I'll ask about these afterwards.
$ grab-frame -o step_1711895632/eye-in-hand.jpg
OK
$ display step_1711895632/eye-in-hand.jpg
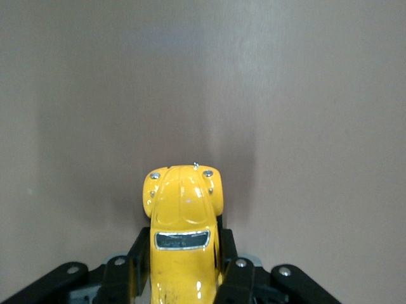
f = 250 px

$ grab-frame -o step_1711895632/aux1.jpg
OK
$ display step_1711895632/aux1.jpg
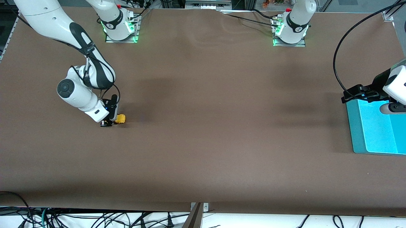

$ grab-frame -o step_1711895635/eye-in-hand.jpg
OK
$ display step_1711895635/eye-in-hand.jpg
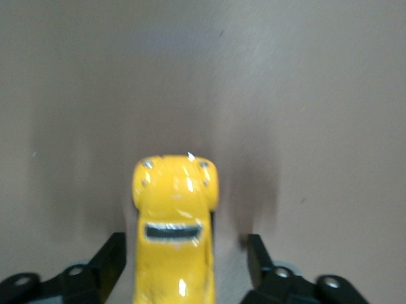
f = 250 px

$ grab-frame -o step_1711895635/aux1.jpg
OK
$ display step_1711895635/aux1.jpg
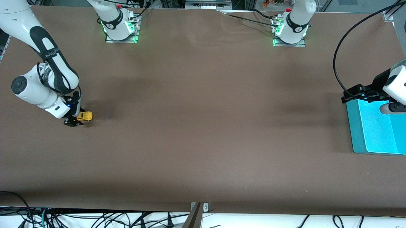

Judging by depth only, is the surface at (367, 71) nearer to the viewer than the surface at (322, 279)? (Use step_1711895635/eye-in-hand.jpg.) no
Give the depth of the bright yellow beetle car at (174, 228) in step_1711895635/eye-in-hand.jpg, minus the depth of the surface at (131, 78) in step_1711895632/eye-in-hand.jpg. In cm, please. -4.0
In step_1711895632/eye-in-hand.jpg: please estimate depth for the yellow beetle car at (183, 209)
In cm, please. 12.8
